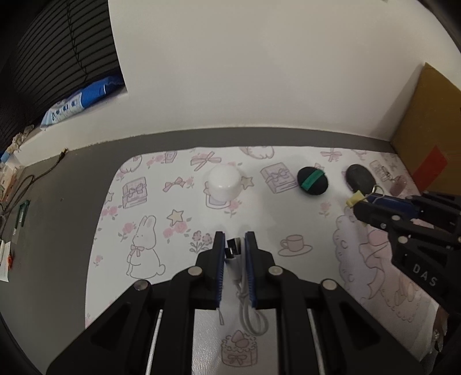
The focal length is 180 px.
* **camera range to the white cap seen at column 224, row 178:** 17.7 centimeters
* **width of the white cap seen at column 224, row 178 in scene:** 3.3 centimeters
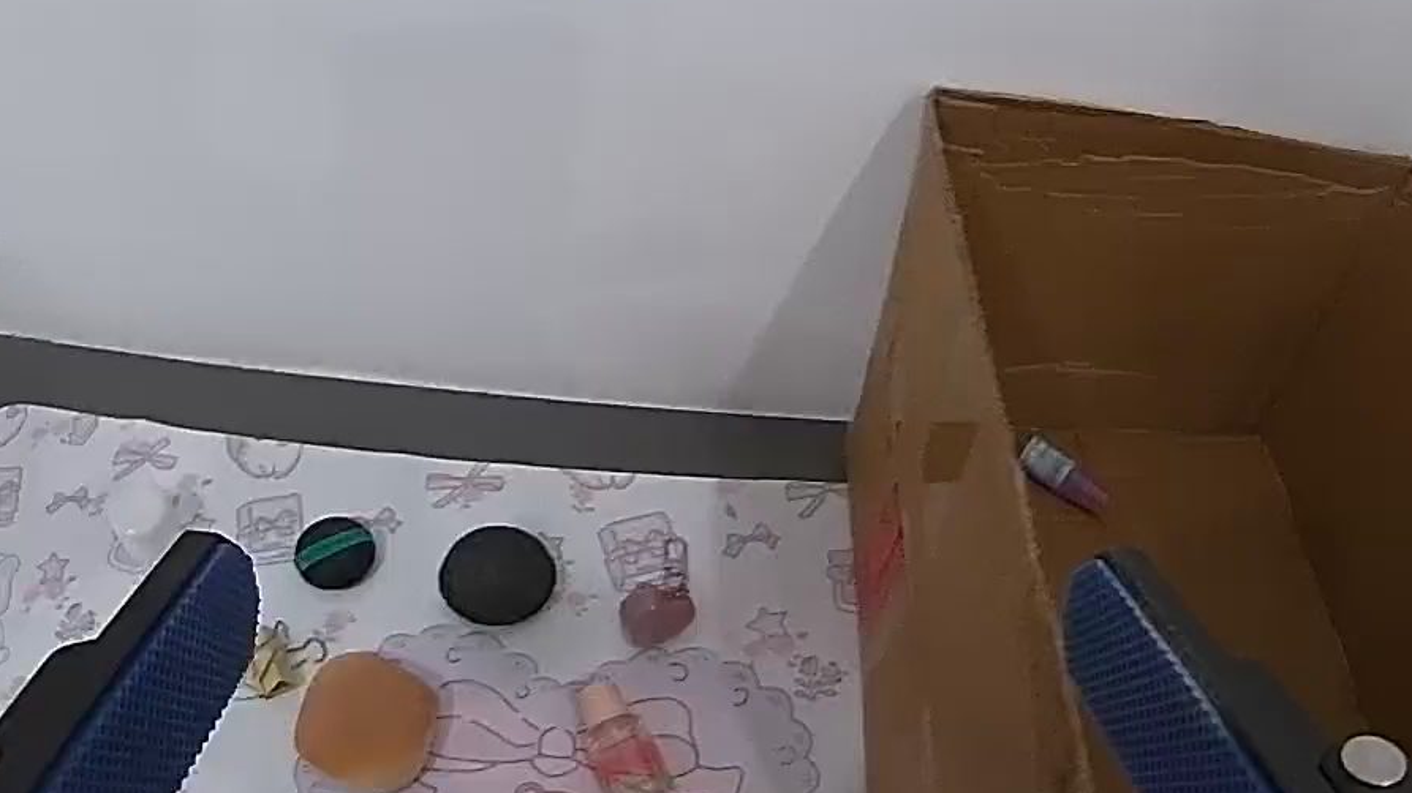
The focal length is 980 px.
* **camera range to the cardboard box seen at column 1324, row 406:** 43.4 centimeters
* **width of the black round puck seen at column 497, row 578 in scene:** 5.5 centimeters
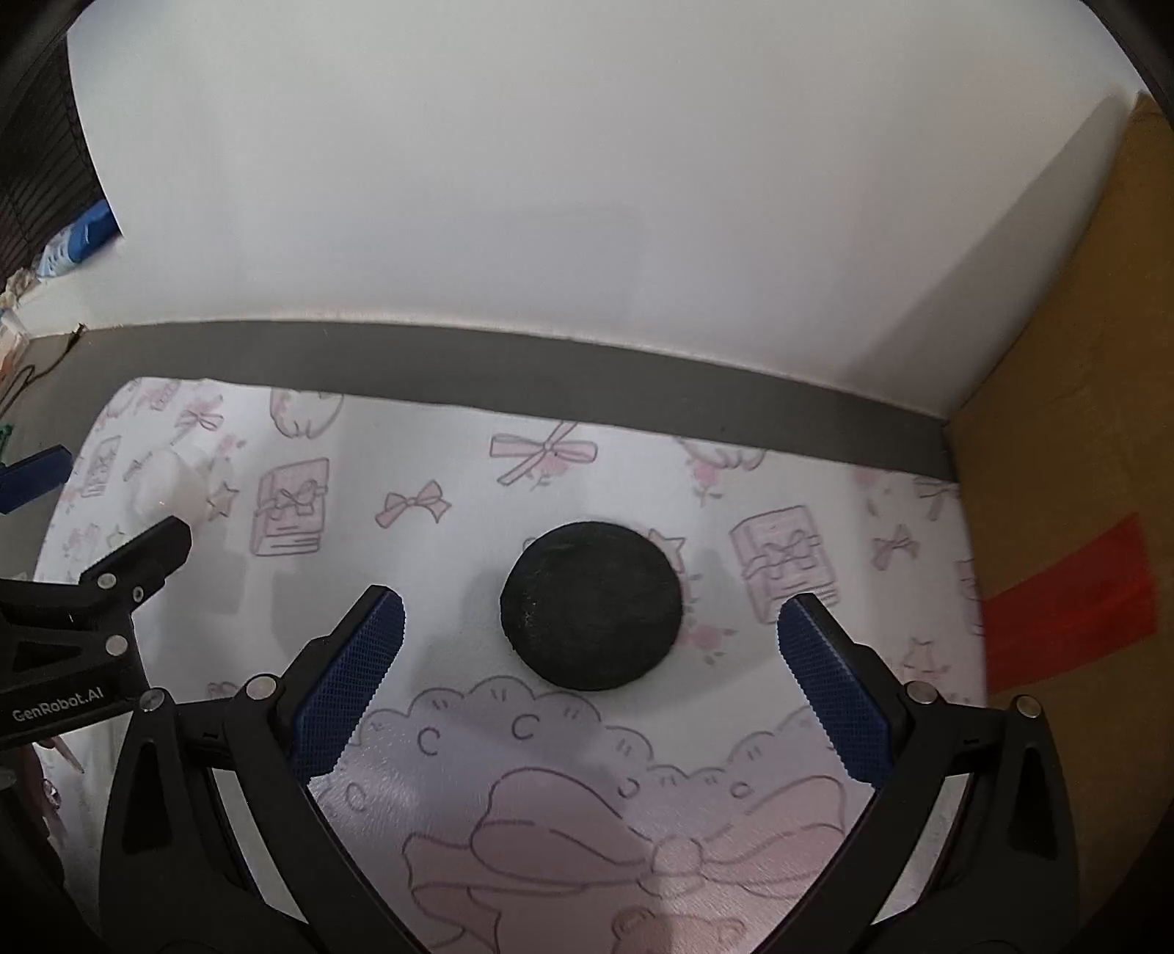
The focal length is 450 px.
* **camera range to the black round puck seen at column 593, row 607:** 12.5 centimeters
